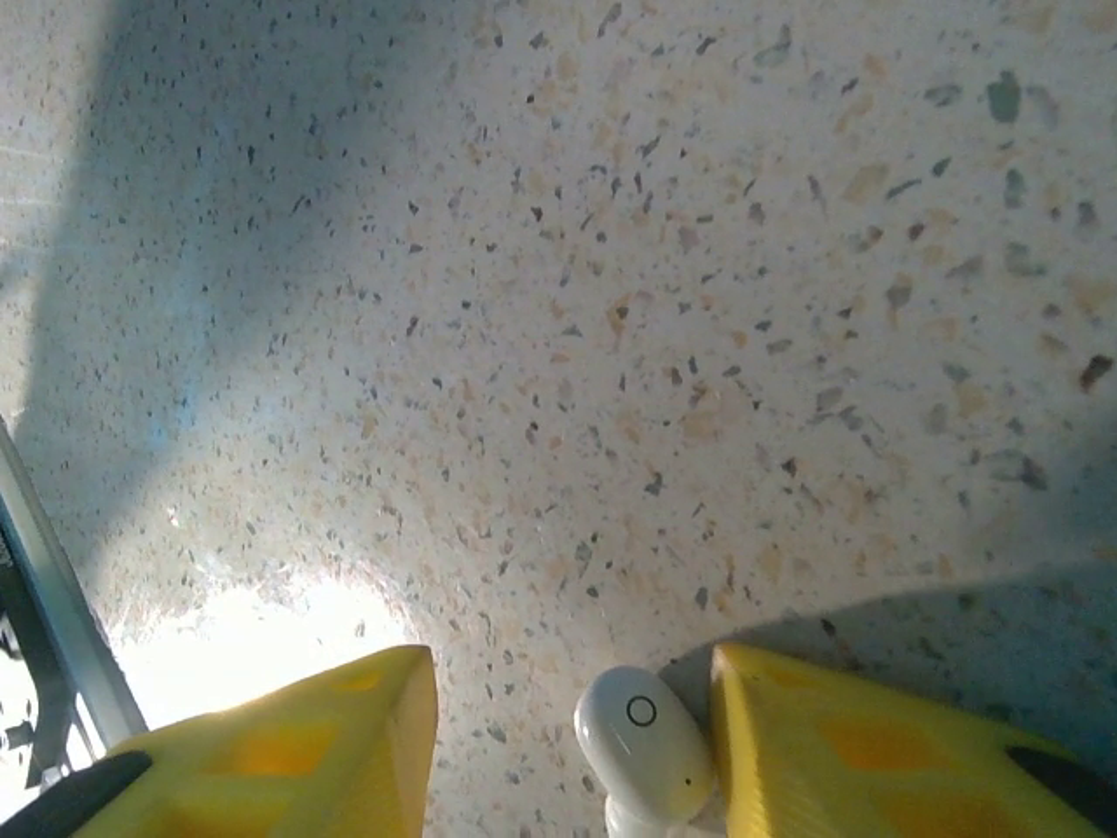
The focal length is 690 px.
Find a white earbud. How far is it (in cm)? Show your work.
Location: (641, 742)
Opposite edges: (592, 767), (700, 732)
Size in pixels = √((700 - 592)² + (767 - 732)²) = 114 px
True size ≈ 1.6 cm
Depth = focal length × true size / size in pixels = 690 × 1.6 / 114 = 9.7 cm
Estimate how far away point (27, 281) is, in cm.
28.1
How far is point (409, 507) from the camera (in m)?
0.135
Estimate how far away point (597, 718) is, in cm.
9.7
